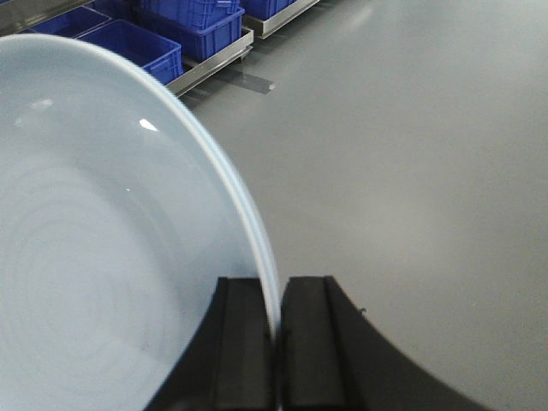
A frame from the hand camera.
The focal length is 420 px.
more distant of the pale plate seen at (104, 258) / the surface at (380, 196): The surface at (380, 196).
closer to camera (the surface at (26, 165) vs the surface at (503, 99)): The surface at (26, 165).
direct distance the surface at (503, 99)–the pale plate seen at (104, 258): 223.7cm.
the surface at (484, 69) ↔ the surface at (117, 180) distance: 239.1cm.
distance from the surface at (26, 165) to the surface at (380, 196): 146.6cm.
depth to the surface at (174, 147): 12.5cm.
